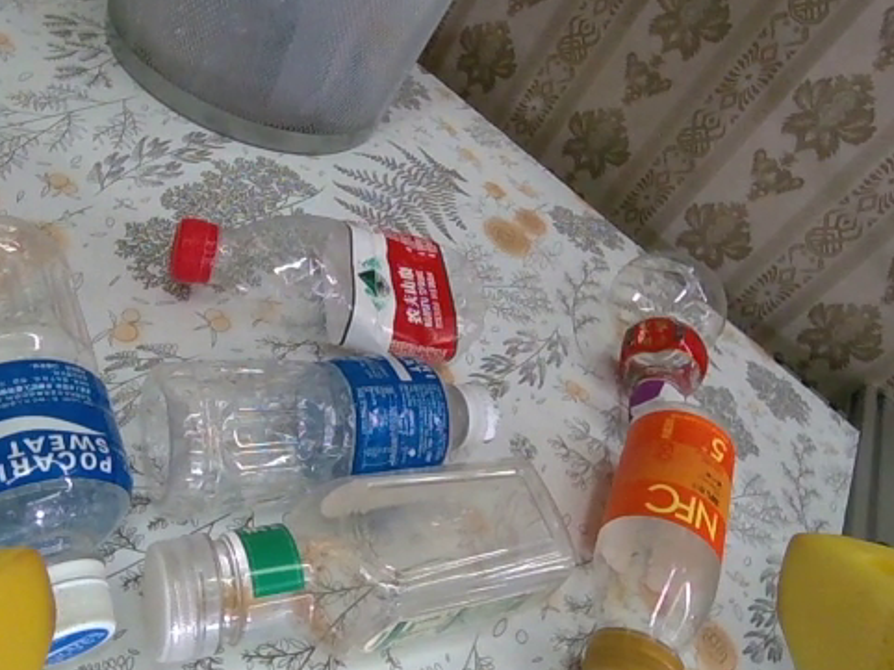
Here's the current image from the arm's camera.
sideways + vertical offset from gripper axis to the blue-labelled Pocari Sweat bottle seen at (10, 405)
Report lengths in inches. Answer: Left: 4.9 inches / down: 2.1 inches.
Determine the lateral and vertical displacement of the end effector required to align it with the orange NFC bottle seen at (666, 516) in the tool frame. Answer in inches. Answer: Right: 4.9 inches / down: 6.4 inches.
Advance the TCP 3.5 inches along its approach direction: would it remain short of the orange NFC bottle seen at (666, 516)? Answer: Yes.
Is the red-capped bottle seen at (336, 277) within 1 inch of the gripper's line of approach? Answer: No.
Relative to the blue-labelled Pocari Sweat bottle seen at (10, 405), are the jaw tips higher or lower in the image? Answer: Lower.
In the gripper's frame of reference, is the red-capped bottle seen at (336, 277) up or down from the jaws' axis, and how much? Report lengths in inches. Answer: Down: 3.0 inches.
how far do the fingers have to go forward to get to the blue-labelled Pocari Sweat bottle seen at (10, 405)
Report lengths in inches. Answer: 4.8 inches.
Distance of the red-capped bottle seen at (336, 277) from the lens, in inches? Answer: 14.8 inches.
